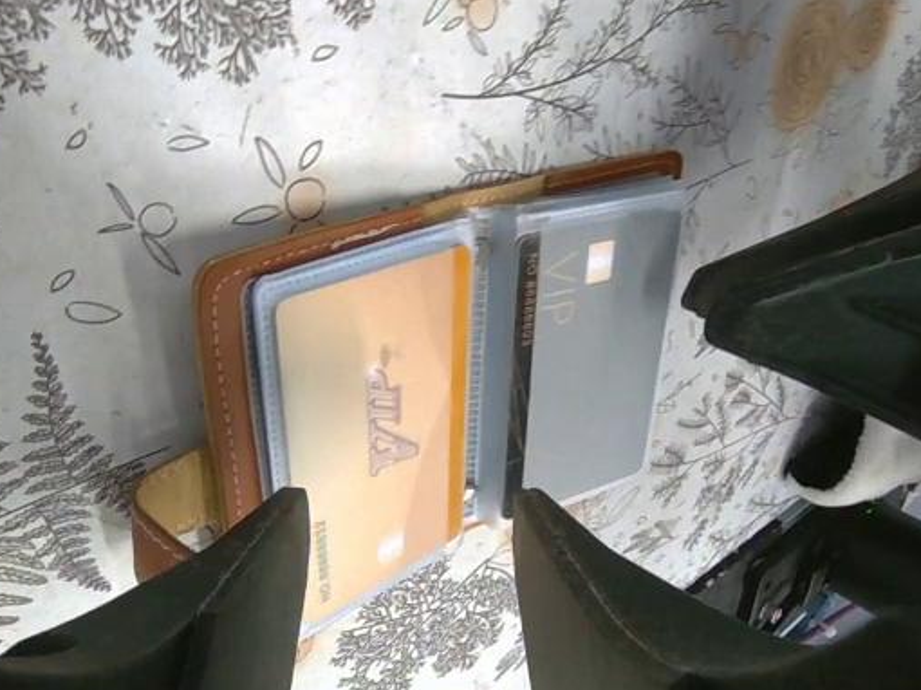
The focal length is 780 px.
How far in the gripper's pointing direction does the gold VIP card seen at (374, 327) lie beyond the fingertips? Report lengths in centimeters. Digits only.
3.9
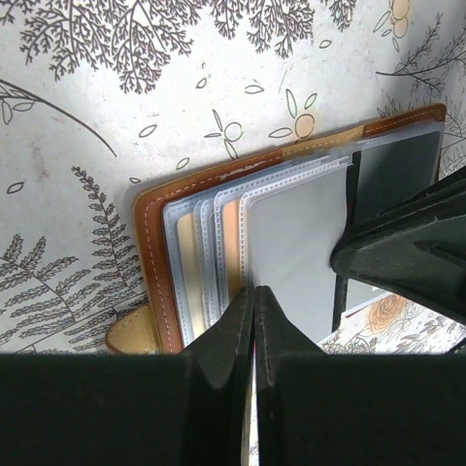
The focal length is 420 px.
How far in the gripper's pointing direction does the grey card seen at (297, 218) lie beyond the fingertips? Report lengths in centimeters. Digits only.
2.5
